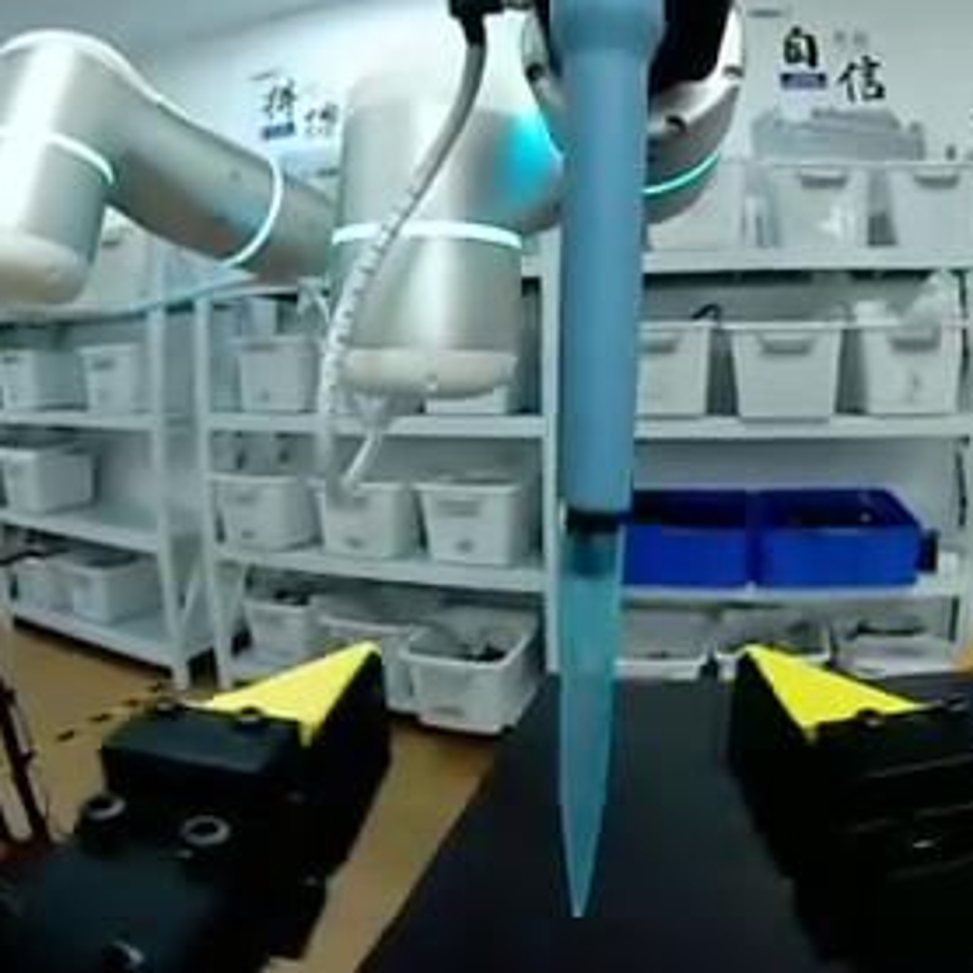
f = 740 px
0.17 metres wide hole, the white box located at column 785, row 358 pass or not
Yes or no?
No
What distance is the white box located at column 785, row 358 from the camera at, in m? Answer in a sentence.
That's 1.7 metres.
